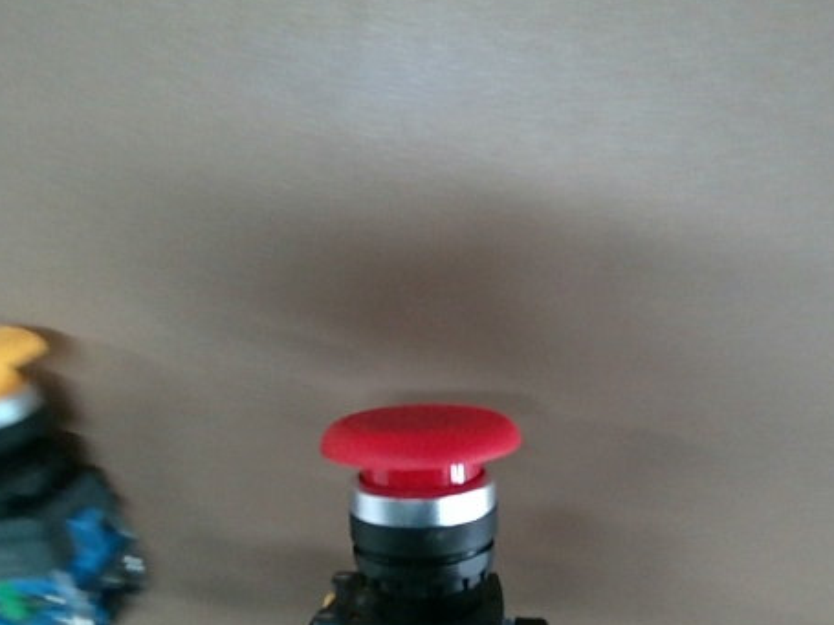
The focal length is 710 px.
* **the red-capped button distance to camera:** 5 inches
